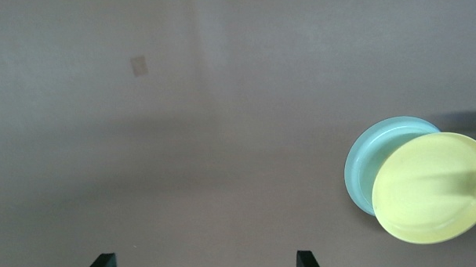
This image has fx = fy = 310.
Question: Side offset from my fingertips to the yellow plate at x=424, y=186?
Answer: right by 301 mm

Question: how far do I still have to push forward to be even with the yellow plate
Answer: 280 mm

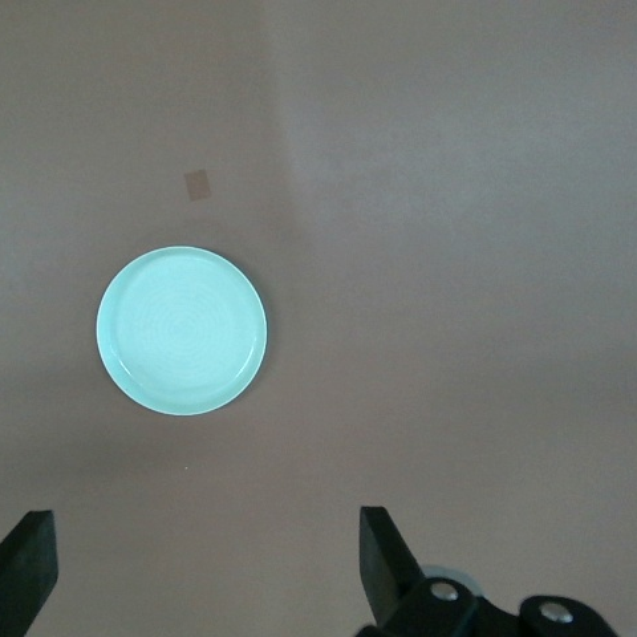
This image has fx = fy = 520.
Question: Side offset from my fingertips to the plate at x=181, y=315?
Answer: left by 59 mm

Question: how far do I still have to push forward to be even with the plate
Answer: 409 mm

